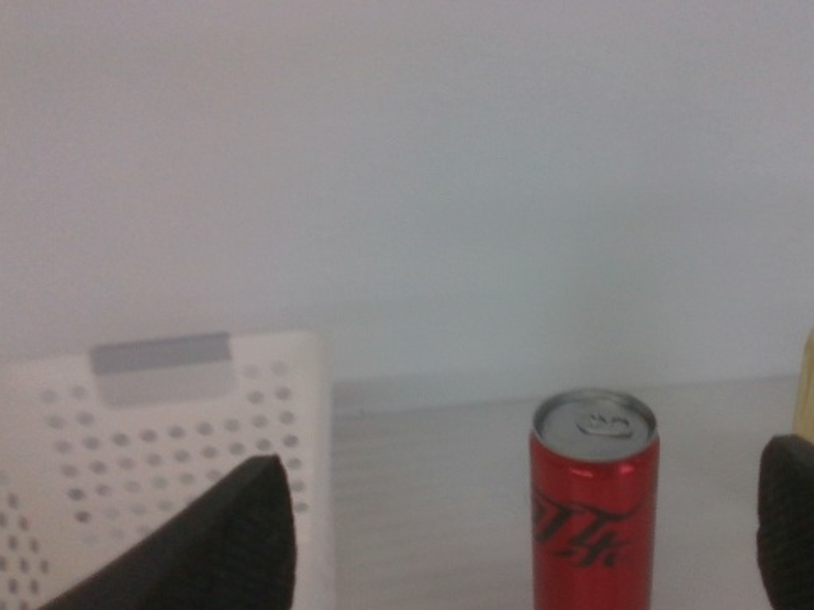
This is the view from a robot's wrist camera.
- move to the red can @ column 596, row 497 in tool frame: right 1.2 in; down 4.5 in; forward 6.2 in
